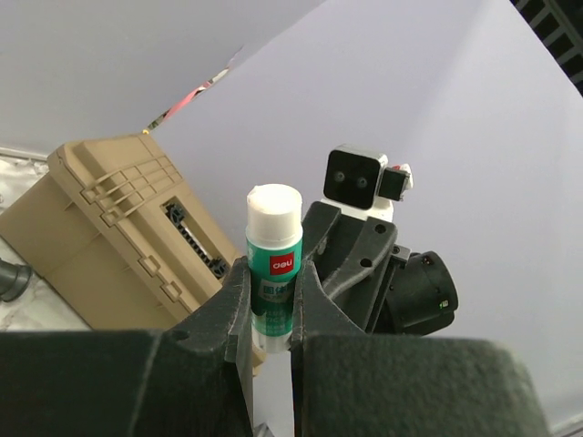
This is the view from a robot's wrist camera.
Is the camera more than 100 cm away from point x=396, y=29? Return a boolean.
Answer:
False
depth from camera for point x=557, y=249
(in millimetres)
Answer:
701 mm, roughly.
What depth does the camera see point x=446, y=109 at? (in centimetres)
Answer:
It's roughly 72.9 cm from the lens.
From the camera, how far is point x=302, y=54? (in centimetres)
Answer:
Maybe 78.6 cm.
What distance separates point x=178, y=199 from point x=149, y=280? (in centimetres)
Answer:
It comes to 16.4 cm.
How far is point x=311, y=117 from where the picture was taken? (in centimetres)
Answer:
Maybe 78.8 cm.
